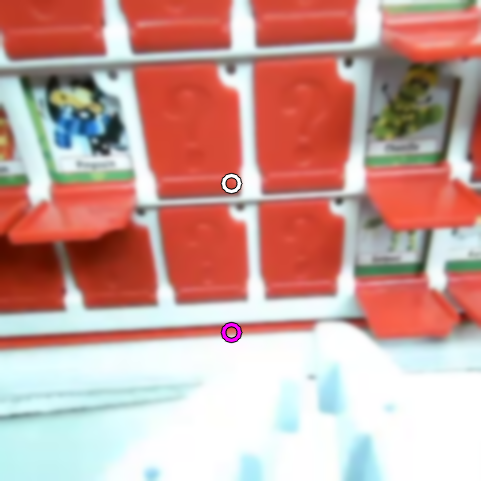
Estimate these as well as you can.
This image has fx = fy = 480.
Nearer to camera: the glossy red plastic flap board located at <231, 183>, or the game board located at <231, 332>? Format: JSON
{"result": "glossy red plastic flap board"}
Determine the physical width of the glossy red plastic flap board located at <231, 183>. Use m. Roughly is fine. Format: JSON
{"result_m": 0.03}
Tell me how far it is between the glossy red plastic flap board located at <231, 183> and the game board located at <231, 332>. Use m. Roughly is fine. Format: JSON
{"result_m": 0.06}
